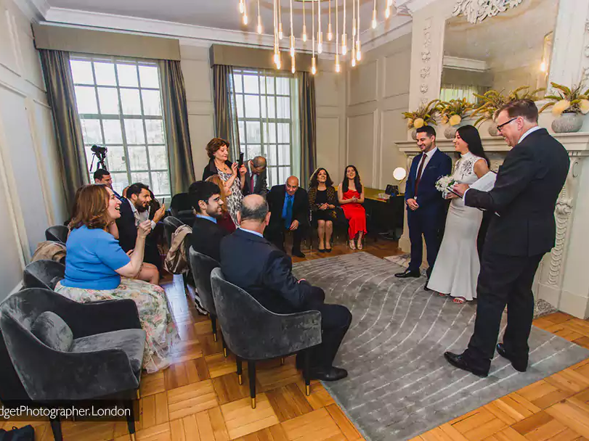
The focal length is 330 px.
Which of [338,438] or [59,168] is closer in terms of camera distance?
[338,438]

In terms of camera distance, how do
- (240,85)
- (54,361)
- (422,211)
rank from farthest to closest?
(240,85), (422,211), (54,361)

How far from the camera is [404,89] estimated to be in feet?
16.3

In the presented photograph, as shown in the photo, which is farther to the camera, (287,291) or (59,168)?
(59,168)

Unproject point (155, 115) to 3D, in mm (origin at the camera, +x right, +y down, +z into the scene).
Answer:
(-2217, -1676, 5406)

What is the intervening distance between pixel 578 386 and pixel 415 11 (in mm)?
4260

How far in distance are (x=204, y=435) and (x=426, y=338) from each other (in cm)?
172

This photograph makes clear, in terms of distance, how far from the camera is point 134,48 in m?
4.92

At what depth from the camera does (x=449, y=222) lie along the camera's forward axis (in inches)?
120

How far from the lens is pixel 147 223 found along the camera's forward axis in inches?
84.8

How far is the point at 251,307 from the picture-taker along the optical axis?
1.70 meters

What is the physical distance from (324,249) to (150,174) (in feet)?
10.1

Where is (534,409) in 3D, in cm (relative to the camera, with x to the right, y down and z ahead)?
(137, 108, 185)

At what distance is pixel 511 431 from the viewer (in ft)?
5.63

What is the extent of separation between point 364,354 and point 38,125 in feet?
14.5

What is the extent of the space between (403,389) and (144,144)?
509cm

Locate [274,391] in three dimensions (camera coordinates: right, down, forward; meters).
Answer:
(-0.12, 1.07, 2.09)

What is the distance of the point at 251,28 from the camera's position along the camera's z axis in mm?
5247

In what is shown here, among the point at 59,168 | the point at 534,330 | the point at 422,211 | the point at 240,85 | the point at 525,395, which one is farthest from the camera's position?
the point at 240,85

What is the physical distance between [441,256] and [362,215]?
1.93m

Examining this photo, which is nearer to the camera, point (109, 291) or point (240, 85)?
point (109, 291)

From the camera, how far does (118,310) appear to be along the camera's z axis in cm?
200

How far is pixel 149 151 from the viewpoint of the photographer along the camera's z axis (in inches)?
215
